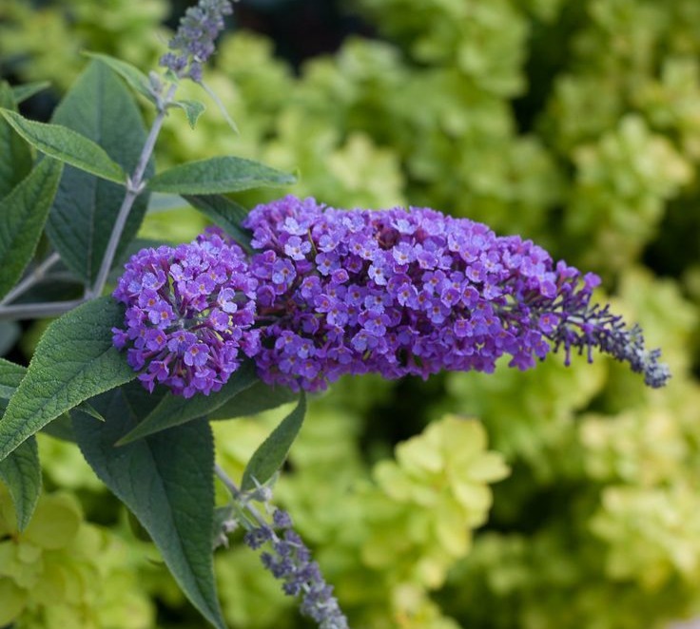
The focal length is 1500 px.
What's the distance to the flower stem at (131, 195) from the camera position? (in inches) About 15.9 in.
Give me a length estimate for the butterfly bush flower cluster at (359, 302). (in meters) It's 0.133 m long.
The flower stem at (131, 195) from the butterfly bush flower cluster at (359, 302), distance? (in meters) Looks like 0.075 m.
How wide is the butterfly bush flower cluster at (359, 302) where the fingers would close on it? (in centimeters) It measures about 4.0 cm.
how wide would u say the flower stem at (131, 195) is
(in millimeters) Something like 3 mm.
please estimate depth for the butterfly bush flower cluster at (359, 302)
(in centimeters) Roughly 37.4 cm.
